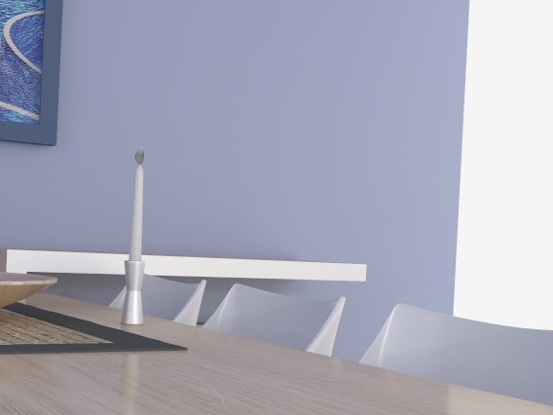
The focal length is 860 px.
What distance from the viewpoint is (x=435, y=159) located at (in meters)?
3.93

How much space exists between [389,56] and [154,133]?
1180 millimetres

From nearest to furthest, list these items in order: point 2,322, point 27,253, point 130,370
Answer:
point 130,370
point 2,322
point 27,253

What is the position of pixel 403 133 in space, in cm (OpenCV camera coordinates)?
(56, -32, 383)

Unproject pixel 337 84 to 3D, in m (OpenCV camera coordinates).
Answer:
(0.25, -0.51, 3.64)

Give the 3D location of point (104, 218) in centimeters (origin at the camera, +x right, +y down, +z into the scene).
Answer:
(-62, 4, 308)

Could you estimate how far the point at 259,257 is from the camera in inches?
135

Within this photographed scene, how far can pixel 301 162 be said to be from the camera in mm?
3539

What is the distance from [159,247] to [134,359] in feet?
6.74

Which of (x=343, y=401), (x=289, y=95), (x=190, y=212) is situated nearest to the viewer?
(x=343, y=401)

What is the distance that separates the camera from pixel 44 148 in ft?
9.74

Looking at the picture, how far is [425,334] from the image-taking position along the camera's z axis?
150cm

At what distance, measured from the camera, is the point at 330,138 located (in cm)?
362

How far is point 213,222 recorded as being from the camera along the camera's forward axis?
10.9 feet

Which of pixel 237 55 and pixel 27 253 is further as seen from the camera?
pixel 237 55

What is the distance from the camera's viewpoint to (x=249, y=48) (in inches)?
134

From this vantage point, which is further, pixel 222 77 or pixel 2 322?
pixel 222 77

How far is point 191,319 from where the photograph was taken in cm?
216

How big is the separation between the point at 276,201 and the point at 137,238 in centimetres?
182

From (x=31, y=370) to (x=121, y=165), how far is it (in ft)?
7.06

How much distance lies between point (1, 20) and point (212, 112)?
85 centimetres

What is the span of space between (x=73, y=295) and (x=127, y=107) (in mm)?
703
